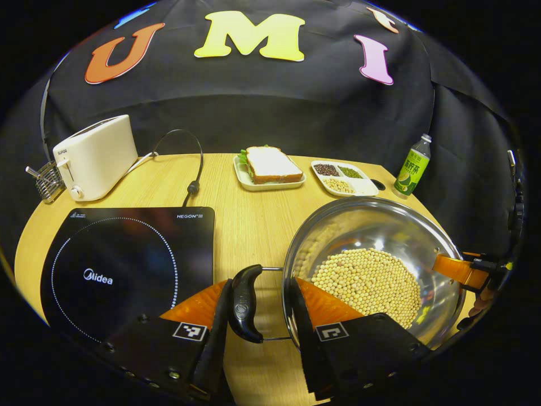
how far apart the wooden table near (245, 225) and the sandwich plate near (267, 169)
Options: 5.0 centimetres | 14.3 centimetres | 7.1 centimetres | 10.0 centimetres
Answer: 14.3 centimetres
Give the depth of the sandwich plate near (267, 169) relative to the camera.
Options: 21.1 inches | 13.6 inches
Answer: 13.6 inches
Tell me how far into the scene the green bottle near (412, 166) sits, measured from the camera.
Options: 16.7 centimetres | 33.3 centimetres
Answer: 33.3 centimetres
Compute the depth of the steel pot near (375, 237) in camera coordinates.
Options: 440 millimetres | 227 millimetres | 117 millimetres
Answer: 227 millimetres
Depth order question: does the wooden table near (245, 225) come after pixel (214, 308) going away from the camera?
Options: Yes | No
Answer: Yes
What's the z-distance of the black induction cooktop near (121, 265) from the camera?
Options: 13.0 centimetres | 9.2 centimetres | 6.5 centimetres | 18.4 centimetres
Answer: 13.0 centimetres
